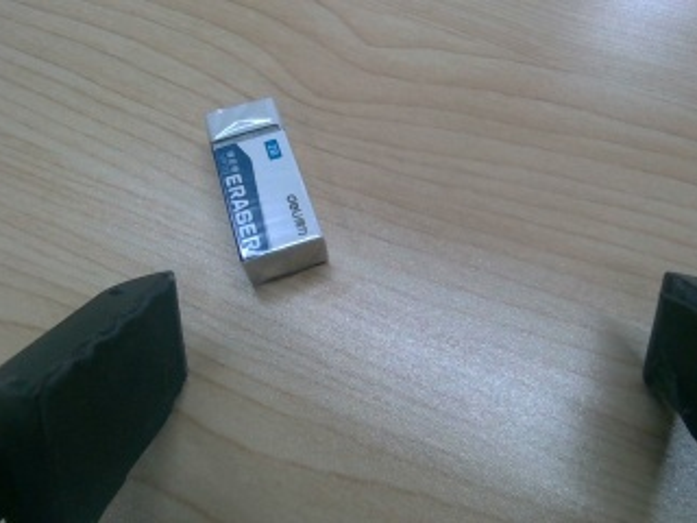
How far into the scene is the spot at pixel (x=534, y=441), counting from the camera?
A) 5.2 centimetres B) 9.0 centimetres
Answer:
B) 9.0 centimetres
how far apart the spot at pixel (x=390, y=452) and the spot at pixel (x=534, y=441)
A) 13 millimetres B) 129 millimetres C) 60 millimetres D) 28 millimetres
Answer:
D) 28 millimetres
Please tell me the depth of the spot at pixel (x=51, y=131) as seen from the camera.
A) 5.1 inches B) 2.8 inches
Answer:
A) 5.1 inches
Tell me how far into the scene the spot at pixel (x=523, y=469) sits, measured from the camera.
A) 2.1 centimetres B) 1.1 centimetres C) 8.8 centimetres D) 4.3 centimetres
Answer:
C) 8.8 centimetres
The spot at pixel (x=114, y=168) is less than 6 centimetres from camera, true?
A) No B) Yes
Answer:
A) No
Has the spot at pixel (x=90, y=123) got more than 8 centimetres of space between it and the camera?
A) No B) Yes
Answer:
B) Yes
